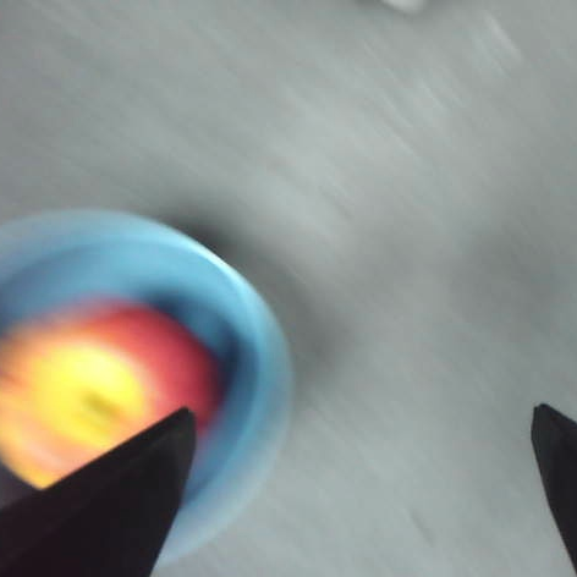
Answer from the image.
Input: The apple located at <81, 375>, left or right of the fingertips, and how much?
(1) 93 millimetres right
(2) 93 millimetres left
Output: 2
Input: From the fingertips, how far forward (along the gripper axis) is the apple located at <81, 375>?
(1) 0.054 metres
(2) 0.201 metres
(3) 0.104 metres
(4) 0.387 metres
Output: 1
